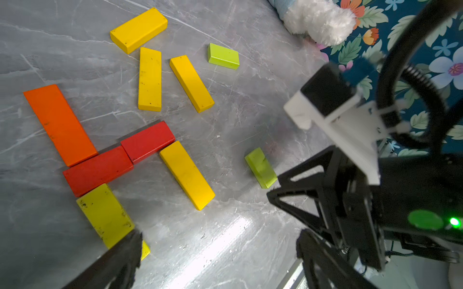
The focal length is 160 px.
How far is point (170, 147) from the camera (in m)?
0.219
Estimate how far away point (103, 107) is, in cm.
21.3
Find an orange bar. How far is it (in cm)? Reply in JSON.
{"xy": [60, 122], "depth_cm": 17.7}
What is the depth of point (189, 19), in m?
0.314
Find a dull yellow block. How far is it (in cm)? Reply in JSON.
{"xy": [131, 35], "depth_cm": 24.1}
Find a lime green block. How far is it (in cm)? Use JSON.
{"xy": [222, 56], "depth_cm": 30.3}
